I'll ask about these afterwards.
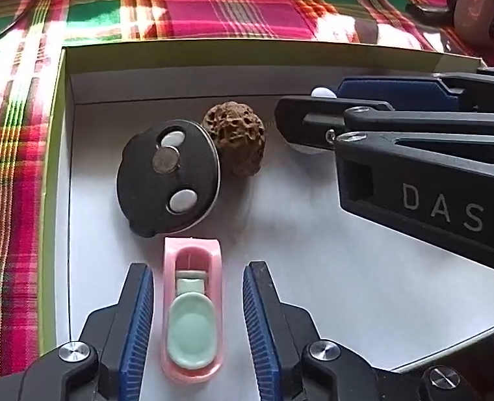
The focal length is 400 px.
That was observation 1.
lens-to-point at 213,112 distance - 16cm
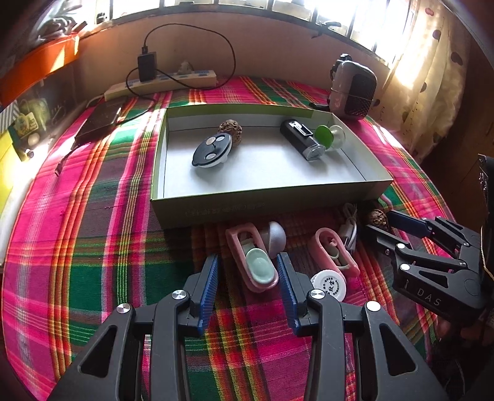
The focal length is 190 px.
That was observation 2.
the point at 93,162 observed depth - 17cm
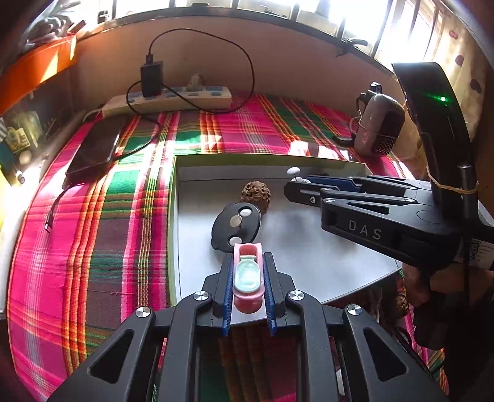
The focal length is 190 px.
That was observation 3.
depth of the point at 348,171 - 23cm
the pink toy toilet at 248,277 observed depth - 10cm
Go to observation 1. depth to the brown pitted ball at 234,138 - 15cm
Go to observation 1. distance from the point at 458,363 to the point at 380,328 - 4cm
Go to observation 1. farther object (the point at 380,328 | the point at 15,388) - the point at 380,328
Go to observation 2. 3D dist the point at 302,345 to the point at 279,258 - 6cm
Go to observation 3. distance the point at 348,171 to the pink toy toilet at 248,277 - 21cm
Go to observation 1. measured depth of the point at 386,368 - 13cm
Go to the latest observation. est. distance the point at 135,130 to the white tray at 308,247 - 30cm
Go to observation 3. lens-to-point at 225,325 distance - 7cm
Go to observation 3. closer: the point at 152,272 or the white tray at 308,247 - the point at 152,272
